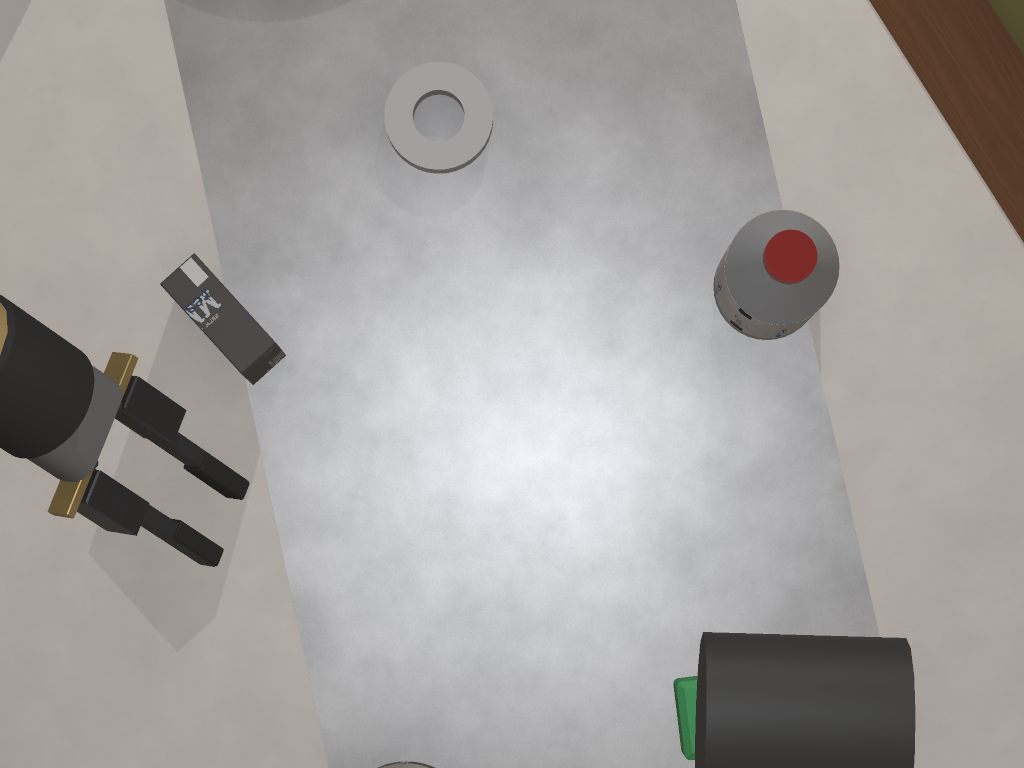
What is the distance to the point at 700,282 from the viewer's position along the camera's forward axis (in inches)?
82.58

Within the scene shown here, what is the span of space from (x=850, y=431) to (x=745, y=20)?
0.867ft

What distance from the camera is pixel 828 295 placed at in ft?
6.46

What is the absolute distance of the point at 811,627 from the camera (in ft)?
6.83

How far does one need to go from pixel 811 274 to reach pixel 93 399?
1.420 ft

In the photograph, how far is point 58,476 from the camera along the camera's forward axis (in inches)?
69.83

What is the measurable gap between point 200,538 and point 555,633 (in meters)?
0.31

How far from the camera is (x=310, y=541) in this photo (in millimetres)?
2086

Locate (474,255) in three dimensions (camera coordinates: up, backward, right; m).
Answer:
(0.080, -2.099, -0.023)

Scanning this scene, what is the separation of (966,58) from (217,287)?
945mm

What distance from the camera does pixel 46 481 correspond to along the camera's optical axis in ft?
6.85

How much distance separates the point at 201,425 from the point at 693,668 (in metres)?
0.34

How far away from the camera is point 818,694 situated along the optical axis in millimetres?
1660

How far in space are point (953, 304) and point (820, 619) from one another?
0.695ft

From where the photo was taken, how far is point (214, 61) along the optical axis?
2.11 metres

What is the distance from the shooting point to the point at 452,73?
2.09m

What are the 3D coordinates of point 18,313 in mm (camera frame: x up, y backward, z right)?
(36, -1710, -249)

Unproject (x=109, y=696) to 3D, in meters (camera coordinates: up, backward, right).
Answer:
(-0.192, -2.080, -0.247)
